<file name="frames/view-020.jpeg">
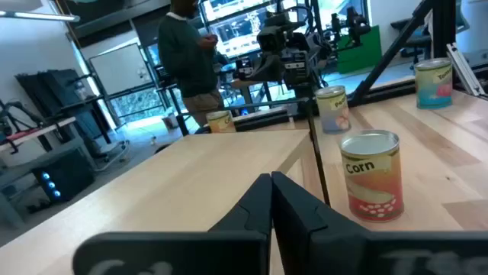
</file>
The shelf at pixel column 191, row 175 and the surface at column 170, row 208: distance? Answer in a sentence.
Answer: It's about 4.8 centimeters.
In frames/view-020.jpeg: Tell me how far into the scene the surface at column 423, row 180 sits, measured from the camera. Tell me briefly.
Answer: Approximately 35.5 centimeters.
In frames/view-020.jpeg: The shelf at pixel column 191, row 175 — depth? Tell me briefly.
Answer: Roughly 23.6 centimeters from the viewpoint.
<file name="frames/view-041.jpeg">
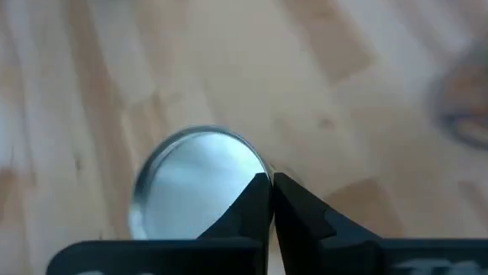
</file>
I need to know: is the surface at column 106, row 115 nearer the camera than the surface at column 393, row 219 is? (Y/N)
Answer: N
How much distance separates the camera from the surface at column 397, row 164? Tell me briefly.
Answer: Looks like 19.1 centimeters.
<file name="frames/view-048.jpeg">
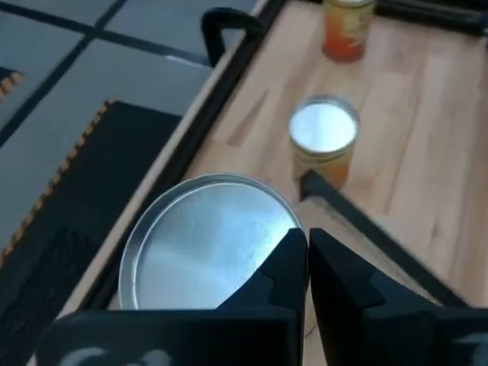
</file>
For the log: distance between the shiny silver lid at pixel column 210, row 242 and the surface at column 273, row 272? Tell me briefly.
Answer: Looks like 5.6 centimeters.
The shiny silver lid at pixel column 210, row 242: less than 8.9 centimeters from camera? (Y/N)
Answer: N
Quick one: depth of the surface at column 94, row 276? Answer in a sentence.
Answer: The surface at column 94, row 276 sits about 36.7 centimeters away.
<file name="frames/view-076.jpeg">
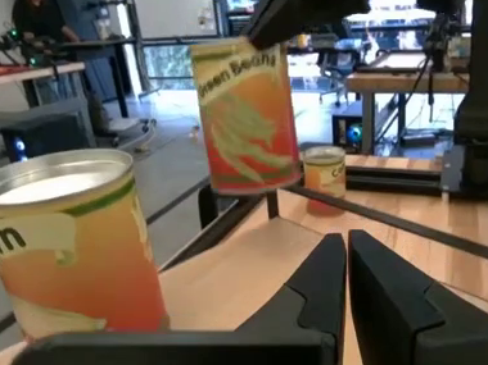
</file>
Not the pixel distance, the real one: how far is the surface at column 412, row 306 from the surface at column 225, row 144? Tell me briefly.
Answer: Just about 22.6 centimeters.
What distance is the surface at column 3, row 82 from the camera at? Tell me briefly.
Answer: Approximately 307.7 centimeters.
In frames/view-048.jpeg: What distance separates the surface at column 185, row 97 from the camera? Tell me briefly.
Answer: Roughly 161.1 centimeters.
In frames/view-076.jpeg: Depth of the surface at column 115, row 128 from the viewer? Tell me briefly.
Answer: About 427.3 centimeters.
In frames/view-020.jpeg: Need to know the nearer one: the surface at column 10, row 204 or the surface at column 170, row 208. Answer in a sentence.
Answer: It's the surface at column 170, row 208.
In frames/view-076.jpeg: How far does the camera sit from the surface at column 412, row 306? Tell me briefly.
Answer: Roughly 6.2 centimeters from the viewpoint.
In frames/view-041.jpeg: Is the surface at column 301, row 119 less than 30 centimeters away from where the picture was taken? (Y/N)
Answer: Y
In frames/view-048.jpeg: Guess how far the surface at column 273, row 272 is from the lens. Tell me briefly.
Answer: Close to 7.2 centimeters.
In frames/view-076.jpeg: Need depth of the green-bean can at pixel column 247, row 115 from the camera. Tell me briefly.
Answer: Maybe 27.1 centimeters.
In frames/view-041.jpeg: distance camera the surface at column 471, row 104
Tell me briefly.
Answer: Approximately 18.5 centimeters.
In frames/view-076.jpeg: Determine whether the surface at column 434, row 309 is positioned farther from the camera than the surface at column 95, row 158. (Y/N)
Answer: N
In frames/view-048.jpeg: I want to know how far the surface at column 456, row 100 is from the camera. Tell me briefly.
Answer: Depth: 40.9 centimeters.
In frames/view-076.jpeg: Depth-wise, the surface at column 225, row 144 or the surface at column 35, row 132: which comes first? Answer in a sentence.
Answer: Pretty sure it's the surface at column 225, row 144.
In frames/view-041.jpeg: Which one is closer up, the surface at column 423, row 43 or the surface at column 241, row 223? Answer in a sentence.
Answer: The surface at column 241, row 223 sits closer.
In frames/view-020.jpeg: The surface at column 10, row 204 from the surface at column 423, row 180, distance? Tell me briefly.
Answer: Close to 376.5 centimeters.
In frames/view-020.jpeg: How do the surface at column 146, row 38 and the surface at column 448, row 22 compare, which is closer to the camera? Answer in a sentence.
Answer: It's the surface at column 448, row 22.
